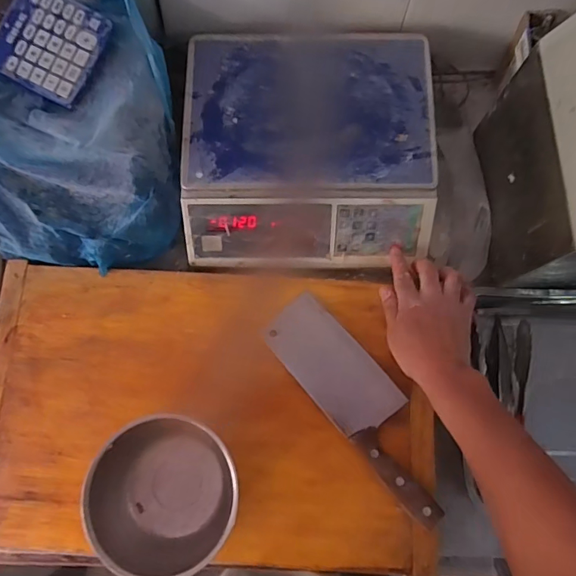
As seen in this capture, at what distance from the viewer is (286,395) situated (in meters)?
0.551

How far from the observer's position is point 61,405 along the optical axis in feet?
1.833

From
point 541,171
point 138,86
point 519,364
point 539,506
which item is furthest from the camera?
point 519,364

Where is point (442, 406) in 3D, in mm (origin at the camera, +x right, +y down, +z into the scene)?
(166, 127, 467)

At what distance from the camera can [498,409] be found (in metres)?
0.429

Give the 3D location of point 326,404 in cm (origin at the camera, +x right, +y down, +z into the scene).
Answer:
(4.9, 15.0, 55.6)

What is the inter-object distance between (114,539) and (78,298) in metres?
0.300

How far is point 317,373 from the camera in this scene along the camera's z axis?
1.854 feet

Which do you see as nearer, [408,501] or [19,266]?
[408,501]

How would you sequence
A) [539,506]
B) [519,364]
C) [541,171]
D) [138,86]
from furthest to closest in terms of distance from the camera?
[519,364]
[138,86]
[541,171]
[539,506]

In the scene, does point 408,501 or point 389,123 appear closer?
point 408,501

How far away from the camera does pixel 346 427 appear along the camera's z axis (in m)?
0.545

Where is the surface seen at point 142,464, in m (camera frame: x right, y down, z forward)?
(-0.181, 0.220, 0.538)

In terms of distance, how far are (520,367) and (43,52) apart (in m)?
0.720

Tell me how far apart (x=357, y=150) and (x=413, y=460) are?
1.288 ft

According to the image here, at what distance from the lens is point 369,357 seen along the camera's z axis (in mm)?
561

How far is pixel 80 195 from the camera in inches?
21.85

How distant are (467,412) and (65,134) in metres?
0.541

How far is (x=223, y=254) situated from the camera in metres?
0.609

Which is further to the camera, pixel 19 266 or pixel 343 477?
pixel 19 266

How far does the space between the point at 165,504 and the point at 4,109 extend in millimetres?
524

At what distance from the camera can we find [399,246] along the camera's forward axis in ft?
1.959

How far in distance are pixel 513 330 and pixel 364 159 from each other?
31.7 centimetres
